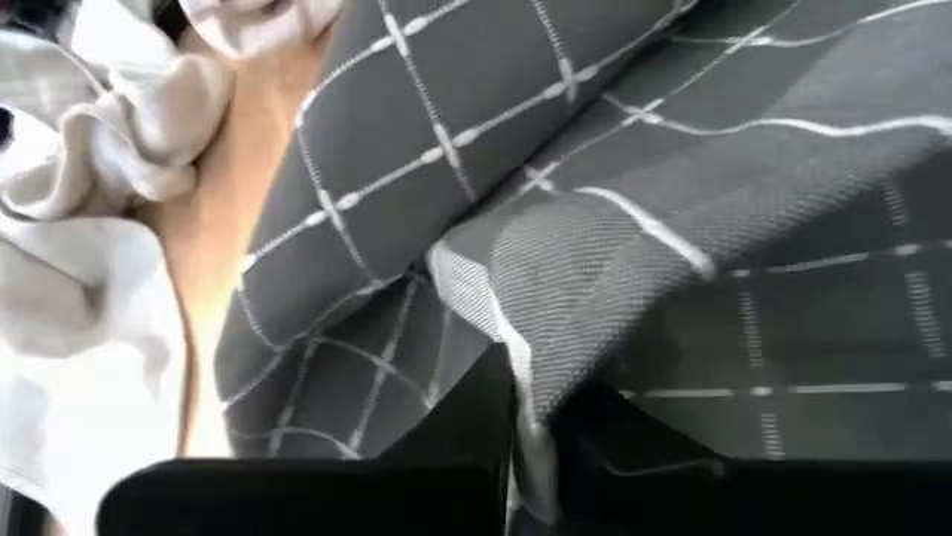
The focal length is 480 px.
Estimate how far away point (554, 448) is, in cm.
7.7
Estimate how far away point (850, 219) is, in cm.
12.0
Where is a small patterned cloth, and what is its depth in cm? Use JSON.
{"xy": [246, 27], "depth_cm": 26.7}
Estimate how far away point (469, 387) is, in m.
0.076
